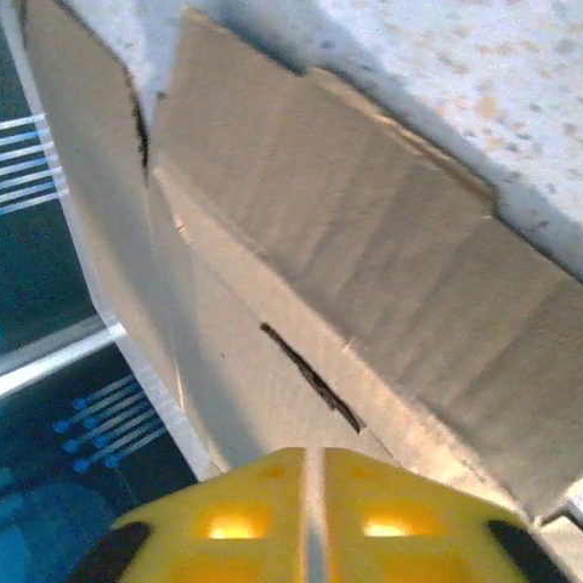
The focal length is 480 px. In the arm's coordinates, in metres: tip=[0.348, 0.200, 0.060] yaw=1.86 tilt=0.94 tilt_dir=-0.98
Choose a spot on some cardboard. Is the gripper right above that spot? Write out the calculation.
Cardboard: pixel (294, 213)
Going straight down, the gripper lands at: (455, 372)
Error right in the image ≈ -0.056 m
Error up in the image ≈ 0.020 m
Image right, in the arm's axes = (cos(yaw), sin(yaw)) = (cos(1.86), sin(1.86)) = (-0.285, 0.958)
Image up, in the arm's axes = (-sin(yaw), cos(yaw)) = (-0.958, -0.285)
Move = error right × image right + error up × image up = -0.056 × (-0.285, 0.958) + 0.020 × (-0.958, -0.285) = (-0.003, -0.059) m
Target = tip + move = (0.348, 0.200) + (-0.003, -0.059) = (0.345, 0.141) m
Distance to move = √((-0.003)² + (-0.059)²) = 0.059 m
Lined up (within 0.02 m)? 0.059 ≥ 0.02, so no
